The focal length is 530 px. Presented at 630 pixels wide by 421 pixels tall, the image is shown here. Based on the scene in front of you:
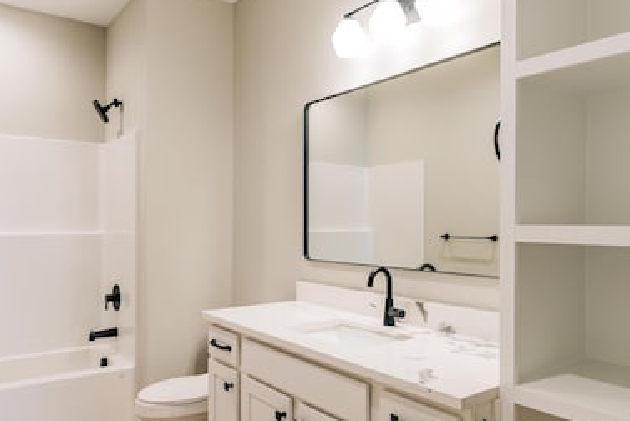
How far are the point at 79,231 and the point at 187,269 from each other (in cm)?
103

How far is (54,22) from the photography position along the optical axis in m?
3.57

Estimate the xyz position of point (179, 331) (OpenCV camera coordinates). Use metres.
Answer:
(-0.81, 0.72, 3.03)

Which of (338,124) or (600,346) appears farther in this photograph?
(338,124)

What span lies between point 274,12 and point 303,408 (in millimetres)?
2192

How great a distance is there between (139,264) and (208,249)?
42cm

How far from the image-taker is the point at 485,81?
1902 millimetres

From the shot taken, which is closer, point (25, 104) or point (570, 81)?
point (570, 81)

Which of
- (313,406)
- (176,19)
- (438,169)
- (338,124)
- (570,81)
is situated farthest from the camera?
(176,19)

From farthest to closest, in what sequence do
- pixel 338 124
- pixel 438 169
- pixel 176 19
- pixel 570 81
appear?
1. pixel 176 19
2. pixel 338 124
3. pixel 438 169
4. pixel 570 81

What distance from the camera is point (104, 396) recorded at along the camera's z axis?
116 inches

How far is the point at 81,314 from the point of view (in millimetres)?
3508

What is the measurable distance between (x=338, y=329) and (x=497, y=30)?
126 cm

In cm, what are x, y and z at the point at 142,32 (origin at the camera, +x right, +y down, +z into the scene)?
(-102, -104, 313)

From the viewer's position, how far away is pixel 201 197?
3.19 metres

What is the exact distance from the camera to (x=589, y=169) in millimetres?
1533

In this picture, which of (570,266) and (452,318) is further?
(452,318)

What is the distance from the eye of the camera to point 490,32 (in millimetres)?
1897

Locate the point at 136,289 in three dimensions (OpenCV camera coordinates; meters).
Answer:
(-1.07, 0.48, 3.04)

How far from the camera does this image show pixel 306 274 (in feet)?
8.84

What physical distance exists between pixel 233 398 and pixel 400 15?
1683 mm

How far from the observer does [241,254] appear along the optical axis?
322 centimetres

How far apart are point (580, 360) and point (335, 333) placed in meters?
0.97
